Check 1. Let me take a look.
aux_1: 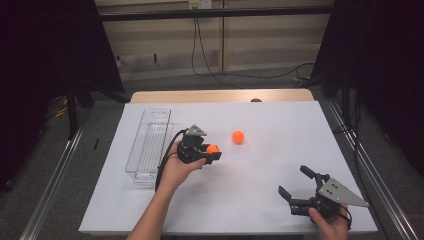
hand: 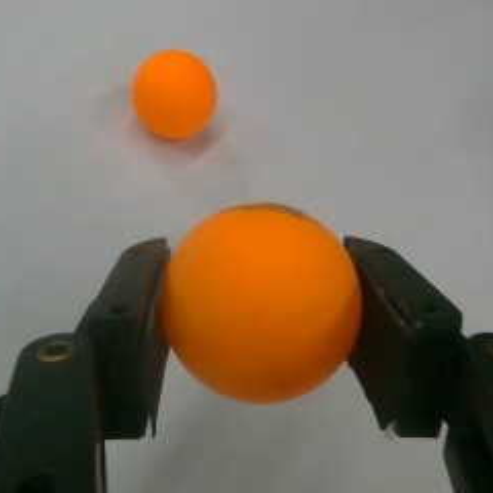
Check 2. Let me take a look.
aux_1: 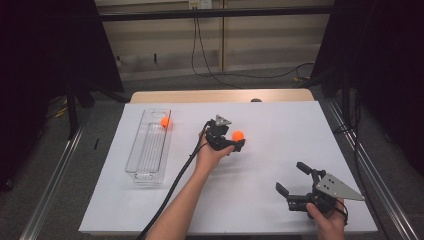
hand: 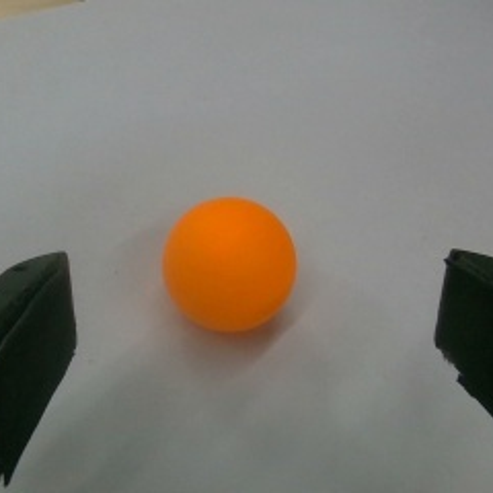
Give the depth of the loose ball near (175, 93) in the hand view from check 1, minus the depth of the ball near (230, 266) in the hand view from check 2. 76 millimeters.
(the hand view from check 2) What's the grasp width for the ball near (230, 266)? 38 millimeters.
